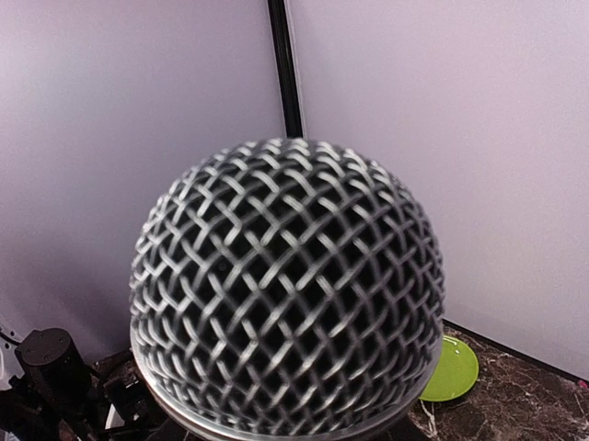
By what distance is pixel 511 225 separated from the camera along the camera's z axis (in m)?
0.413

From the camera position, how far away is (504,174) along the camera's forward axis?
400 millimetres

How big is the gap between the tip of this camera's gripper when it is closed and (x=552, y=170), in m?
0.464

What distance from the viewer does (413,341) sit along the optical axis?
5.5 cm

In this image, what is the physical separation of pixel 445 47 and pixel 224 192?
0.516 metres

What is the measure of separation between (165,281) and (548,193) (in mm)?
501

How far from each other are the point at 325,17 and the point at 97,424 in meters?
0.768

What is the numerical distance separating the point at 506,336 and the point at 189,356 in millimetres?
615

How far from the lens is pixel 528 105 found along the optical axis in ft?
1.095

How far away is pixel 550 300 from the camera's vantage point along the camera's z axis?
0.374m

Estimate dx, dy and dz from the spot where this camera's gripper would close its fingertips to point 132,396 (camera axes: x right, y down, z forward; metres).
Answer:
(-0.131, 0.098, 0.125)

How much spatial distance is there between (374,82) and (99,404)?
64.5 cm

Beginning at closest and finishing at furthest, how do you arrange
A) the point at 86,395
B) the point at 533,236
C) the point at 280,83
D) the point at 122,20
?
1. the point at 86,395
2. the point at 533,236
3. the point at 122,20
4. the point at 280,83

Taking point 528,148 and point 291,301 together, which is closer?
point 291,301

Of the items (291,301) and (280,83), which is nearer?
(291,301)

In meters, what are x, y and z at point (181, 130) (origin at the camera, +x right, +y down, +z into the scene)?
(-0.218, -0.191, 0.616)

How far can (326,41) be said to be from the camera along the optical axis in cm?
60.1

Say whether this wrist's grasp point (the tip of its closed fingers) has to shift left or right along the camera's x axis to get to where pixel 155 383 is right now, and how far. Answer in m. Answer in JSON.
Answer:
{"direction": "left", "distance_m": 0.027}

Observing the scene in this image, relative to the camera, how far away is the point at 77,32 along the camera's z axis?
43.3 cm

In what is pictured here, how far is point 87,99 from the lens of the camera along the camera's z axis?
48.5 cm

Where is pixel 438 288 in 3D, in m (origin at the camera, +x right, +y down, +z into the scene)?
(0.033, 0.014, 0.061)

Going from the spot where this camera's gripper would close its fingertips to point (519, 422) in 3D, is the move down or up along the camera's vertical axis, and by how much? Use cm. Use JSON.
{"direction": "down", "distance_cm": 23.5}

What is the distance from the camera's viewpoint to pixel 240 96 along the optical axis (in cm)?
67.7

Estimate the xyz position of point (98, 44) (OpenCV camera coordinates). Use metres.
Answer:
(-0.362, -0.340, 0.465)

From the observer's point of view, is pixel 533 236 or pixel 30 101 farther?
pixel 30 101

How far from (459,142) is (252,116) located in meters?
0.459

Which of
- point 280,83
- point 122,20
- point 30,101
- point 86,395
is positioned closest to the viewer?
point 86,395
